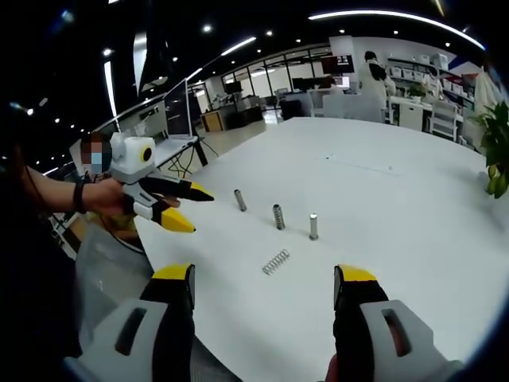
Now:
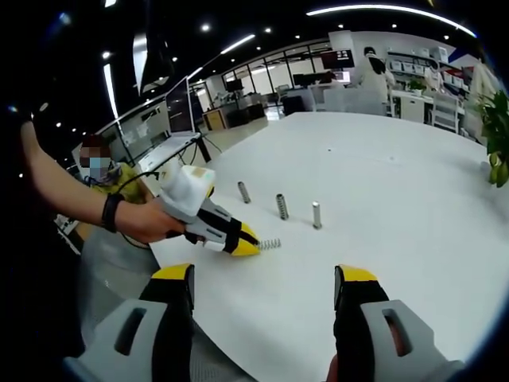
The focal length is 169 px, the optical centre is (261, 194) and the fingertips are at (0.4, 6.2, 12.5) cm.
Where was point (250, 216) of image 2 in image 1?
[246, 225]
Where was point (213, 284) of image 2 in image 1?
[211, 290]
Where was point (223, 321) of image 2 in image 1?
[220, 327]
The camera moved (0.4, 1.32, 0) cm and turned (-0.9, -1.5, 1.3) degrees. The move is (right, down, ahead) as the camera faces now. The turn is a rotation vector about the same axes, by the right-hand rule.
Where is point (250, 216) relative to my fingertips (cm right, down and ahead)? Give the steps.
Same point in image 1: (246, 225)
Lens distortion: small
Without the rotation = (246, 225) rotated by (0.9, 1.5, -1.3) degrees = (251, 222)
Disparity in y = 222 - 216 = 6 px, too small to triangulate
Depth by eye ≈ 37.6 cm
Right of the camera ≈ -2.6 cm
Down from the camera ≈ 5.0 cm
Offset = (right, down, depth) - fingertips = (-2.6, 5.0, 37.6) - (0.4, 6.2, 12.5) = (-3.0, -1.2, 25.1) cm
Between the fingers? no
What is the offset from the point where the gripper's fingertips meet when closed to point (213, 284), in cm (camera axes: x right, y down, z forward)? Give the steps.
Same point in image 1: (211, 290)
Lens distortion: too large to triangulate
Depth by eye ≈ 25.7 cm
Right of the camera ≈ -8.5 cm
Down from the camera ≈ 15.8 cm
Offset = (right, down, depth) - fingertips = (-8.5, 15.8, 25.7) - (0.4, 6.2, 12.5) = (-8.9, 9.6, 13.2) cm
Between the fingers? no
